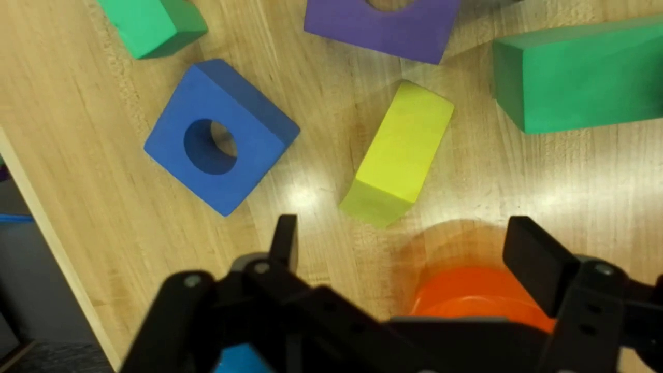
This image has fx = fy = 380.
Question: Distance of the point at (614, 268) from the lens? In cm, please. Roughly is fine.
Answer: Roughly 11 cm.

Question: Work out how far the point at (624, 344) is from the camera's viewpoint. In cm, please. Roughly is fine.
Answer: Roughly 11 cm.

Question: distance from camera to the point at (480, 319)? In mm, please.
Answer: Roughly 96 mm.

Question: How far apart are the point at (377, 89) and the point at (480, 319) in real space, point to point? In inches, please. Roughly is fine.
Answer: Roughly 7 in.

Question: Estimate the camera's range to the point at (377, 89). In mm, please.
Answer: Roughly 250 mm.

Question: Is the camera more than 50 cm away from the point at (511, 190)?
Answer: No.

